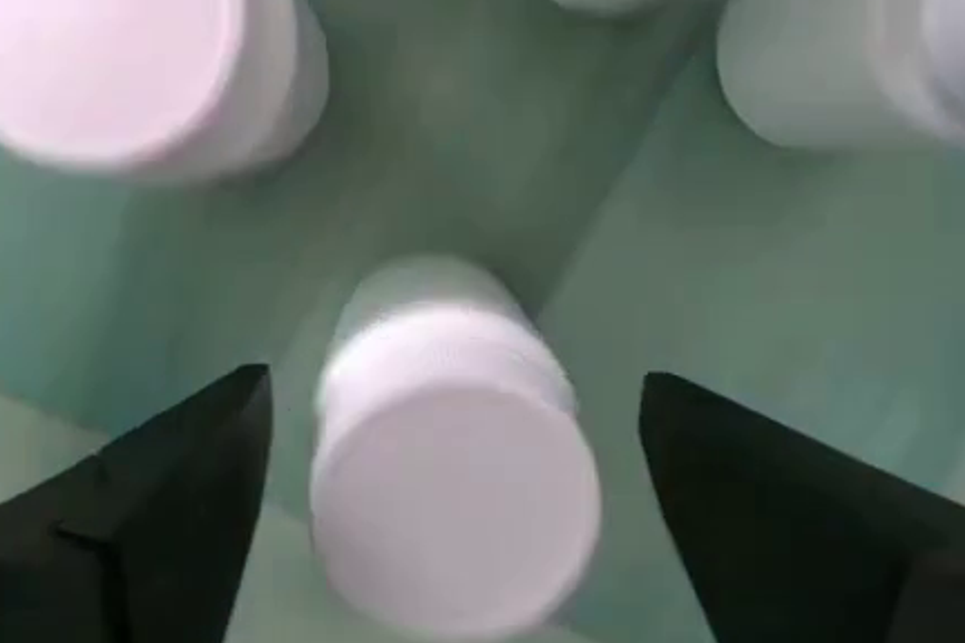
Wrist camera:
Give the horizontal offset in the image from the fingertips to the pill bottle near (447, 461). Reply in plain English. About 0.004 m to the left.
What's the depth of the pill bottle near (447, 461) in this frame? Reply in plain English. 0.088 m or so.
